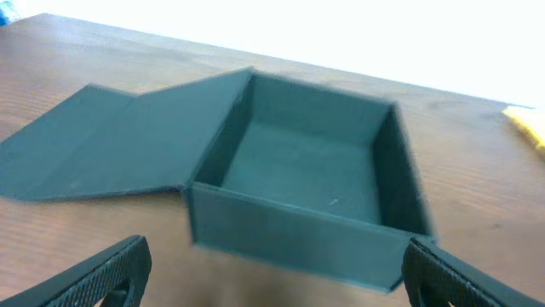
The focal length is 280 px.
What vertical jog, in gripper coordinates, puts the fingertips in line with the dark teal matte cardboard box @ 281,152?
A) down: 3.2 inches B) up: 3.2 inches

A

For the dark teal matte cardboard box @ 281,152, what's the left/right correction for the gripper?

Right: 0.4 inches.

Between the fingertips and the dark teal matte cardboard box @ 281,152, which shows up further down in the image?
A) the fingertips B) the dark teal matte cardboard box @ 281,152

A

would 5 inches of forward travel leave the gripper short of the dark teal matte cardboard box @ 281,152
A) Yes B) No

A

